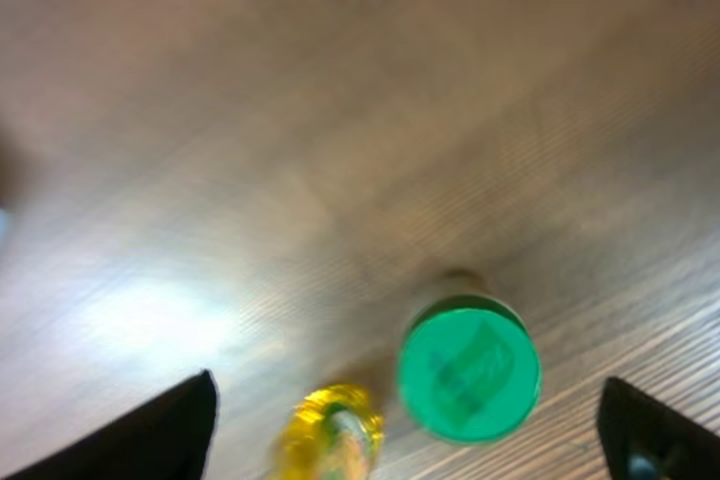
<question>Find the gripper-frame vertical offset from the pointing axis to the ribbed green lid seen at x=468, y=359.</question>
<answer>Move 6.3 centimeters down.</answer>
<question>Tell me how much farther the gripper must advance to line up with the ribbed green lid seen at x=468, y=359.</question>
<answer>Estimated 8.7 centimeters.</answer>
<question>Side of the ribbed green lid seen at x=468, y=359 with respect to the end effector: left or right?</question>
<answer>Right, that's it.</answer>
